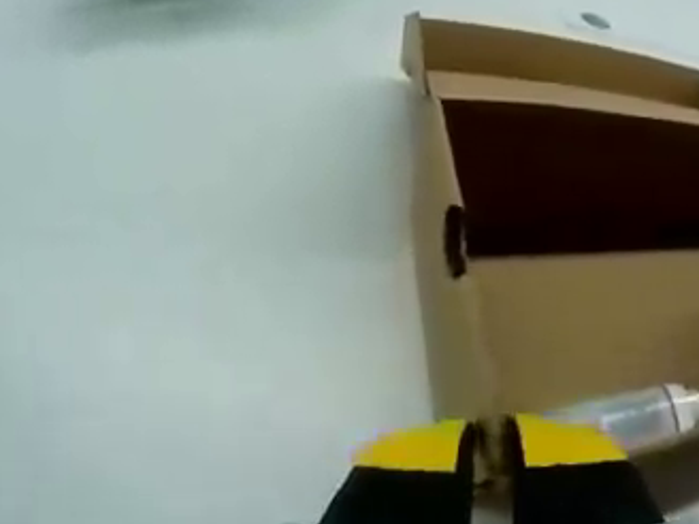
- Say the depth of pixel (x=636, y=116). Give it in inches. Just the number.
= 7.1
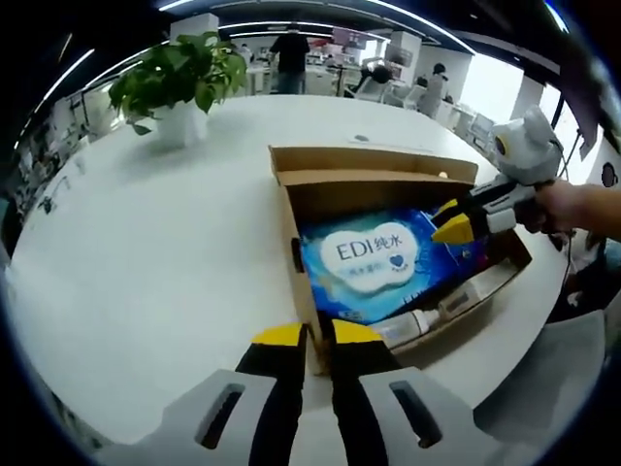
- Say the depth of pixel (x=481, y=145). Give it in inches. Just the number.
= 123.4
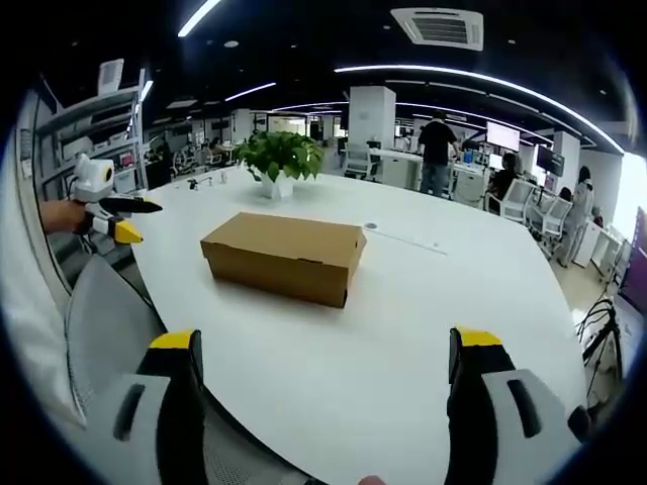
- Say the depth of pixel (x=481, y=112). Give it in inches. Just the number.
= 160.6
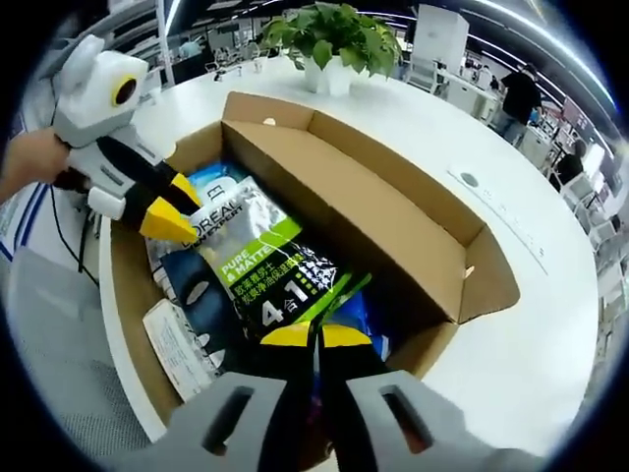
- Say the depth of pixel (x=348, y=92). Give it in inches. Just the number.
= 20.8
